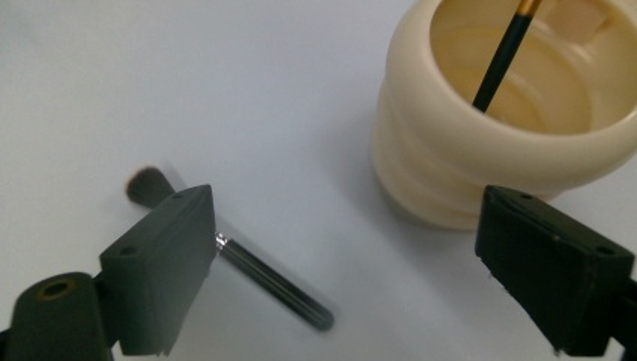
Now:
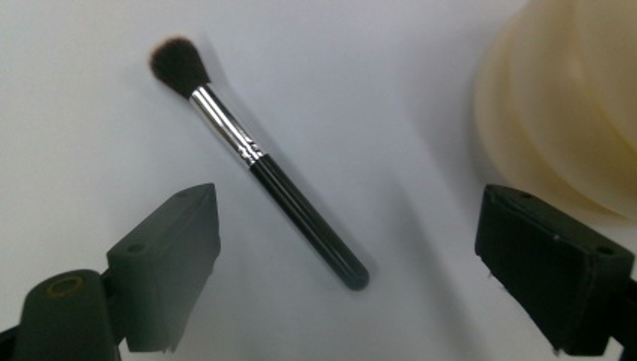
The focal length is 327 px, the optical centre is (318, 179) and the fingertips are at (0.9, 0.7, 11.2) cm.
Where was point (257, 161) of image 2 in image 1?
[225, 246]
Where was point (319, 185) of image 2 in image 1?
[278, 254]
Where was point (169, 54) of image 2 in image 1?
[140, 181]
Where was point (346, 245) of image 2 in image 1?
[308, 295]
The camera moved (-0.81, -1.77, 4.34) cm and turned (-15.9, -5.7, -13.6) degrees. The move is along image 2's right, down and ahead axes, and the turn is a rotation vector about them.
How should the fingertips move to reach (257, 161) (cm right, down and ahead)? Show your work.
Same point in image 1: (225, 246)
Lens distortion: small
Without the rotation = (225, 246) rotated by (15.9, 5.7, 13.6) degrees = (258, 135)
Shift in y = 135 - 161 = -26 px
Pixels from centre = 135 - 179 = -44 px
Depth = (focal length * move down - pixels from centre * move ahead) / shift = (327 * (-1.77) - (-44) * 4.34) / (-26) = (-578.79 - (-190.96)) / (-26) = -387.83 / (-26) = 14.9 cm
Right of the camera = (x - centre x) * depth / focal length = (257 - 318) * 14.9 / 327 = -2.8 cm
Down from the camera = (y - centre y) * depth / focal length = (161 - 179) * 14.9 / 327 = -0.8 cm
From the fingertips = (right, down, depth) - fingertips = (-2.8, -0.8, 14.9) - (0.9, 0.7, 11.2) = (-3.7, -1.5, 3.7) cm
If I closed now, would that point be between the fingertips? no
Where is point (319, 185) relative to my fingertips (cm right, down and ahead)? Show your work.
Same point in image 1: (278, 254)
Lens distortion: small
Without the rotation = (278, 254) rotated by (15.9, 5.7, 13.6) degrees = (306, 155)
Shift in y = 155 - 185 = -30 px
Pixels from centre = 155 - 179 = -24 px
Depth = (focal length * move down - pixels from centre * move ahead) / shift = (327 * (-1.77) - (-24) * 4.34) / (-30) = (-578.79 - (-104.16)) / (-30) = -474.63 / (-30) = 15.8 cm
Right of the camera = (x - centre x) * depth / focal length = (319 - 318) * 15.8 / 327 = 0.0 cm
Down from the camera = (y - centre y) * depth / focal length = (185 - 179) * 15.8 / 327 = 0.3 cm
From the fingertips = (right, down, depth) - fingertips = (0.0, 0.3, 15.8) - (0.9, 0.7, 11.2) = (-0.9, -0.4, 4.6) cm
If I closed now, would that point be between the fingertips? no
